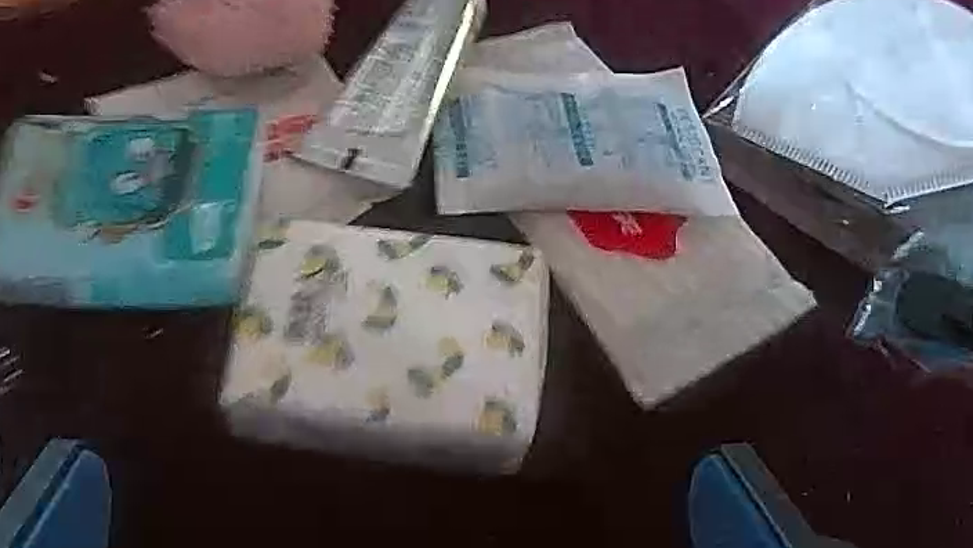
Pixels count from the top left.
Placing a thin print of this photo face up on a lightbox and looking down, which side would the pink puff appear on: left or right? Left
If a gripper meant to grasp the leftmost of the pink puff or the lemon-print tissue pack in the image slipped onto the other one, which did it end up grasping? The lemon-print tissue pack
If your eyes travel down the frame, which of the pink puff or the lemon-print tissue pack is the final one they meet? The lemon-print tissue pack
